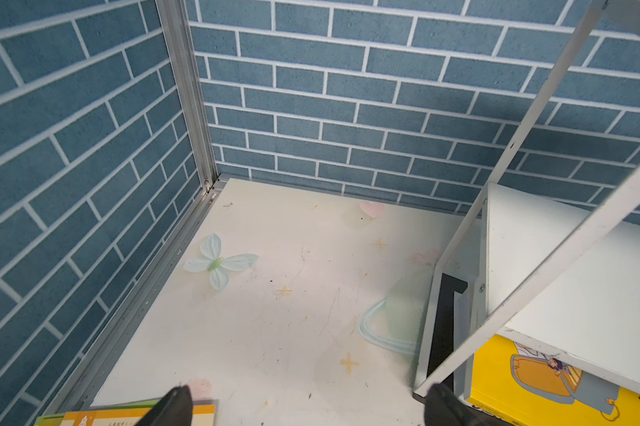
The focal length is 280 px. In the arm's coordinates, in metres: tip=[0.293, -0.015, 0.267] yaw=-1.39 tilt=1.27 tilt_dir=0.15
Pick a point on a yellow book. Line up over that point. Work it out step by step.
Yellow book: at (583, 413)
Where the gripper would land: below the image
Gap right in the image: about 0.268 m
Gap up in the image: about 0.038 m
Image right, in the arm's axes = (cos(yaw), sin(yaw)) = (cos(-1.39), sin(-1.39)) = (0.180, -0.984)
Image up, in the arm's axes = (-sin(yaw), cos(yaw)) = (0.984, 0.180)
Move = gap right * image right + gap up * image up = 0.268 * (0.180, -0.984) + 0.038 * (0.984, 0.180) = (0.086, -0.257) m
Goal = tip + move = (0.293, -0.015) + (0.086, -0.257) = (0.379, -0.272) m
Length of the move = sqrt(0.086^2 + (-0.257)^2) = 0.271 m
Lined up before the move (within 0.02 m)? 0.271 >= 0.02, so no
